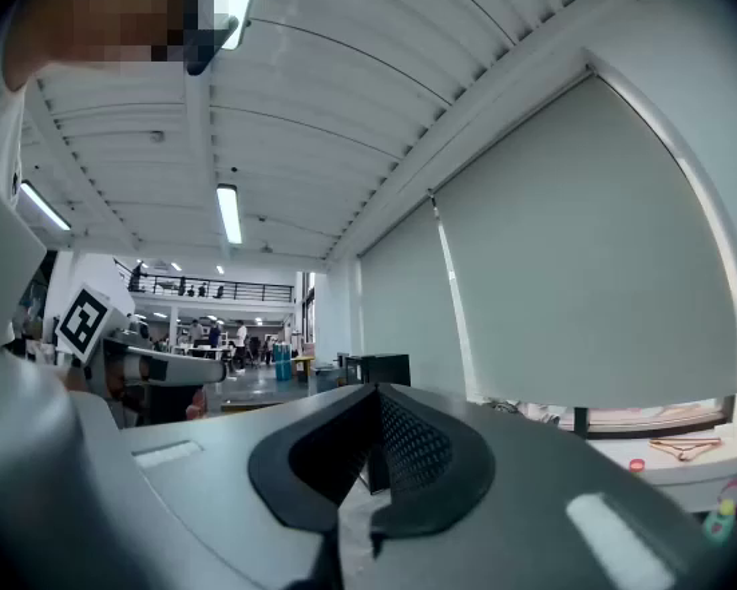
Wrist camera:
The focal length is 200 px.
> The spot at pixel (566, 299) closer than the spot at pixel (284, 332)?
yep
> The spot at pixel (368, 274) or the spot at pixel (524, 129): which one is farther away from the camera?
the spot at pixel (368, 274)
> what is distance of the spot at pixel (262, 130) to the camera
1.34 m
> Quick one: the spot at pixel (292, 210) nearer the lens than the spot at pixel (545, 254)?
nope
